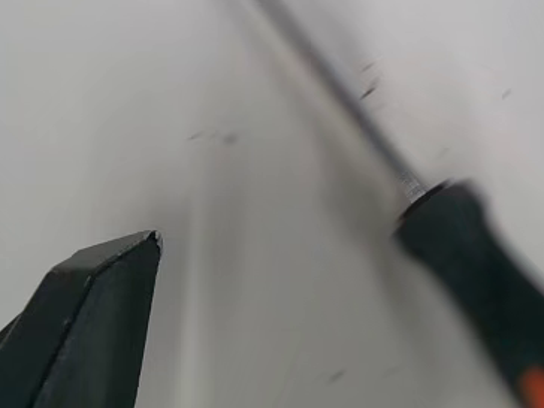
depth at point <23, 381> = 6.2 centimetres
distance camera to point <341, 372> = 13.5 centimetres
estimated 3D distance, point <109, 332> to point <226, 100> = 8.7 centimetres
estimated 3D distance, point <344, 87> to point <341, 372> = 7.4 centimetres
